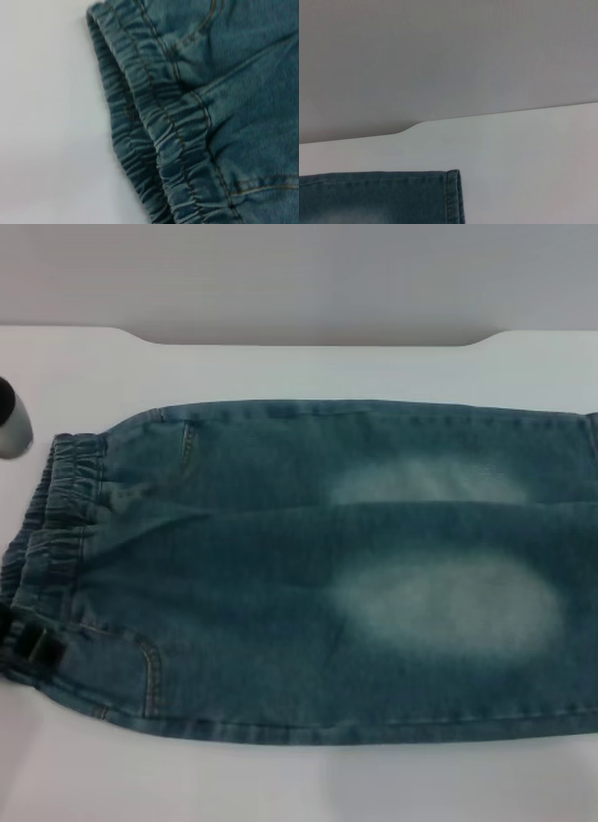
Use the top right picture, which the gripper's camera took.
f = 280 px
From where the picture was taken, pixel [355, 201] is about 427mm away.
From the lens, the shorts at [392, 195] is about 422mm away.
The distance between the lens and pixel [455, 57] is 427mm.
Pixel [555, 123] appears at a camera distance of 480mm.
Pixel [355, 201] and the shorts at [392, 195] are 58mm apart.
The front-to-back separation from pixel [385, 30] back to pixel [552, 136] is 61mm.
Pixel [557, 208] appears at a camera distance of 371mm.
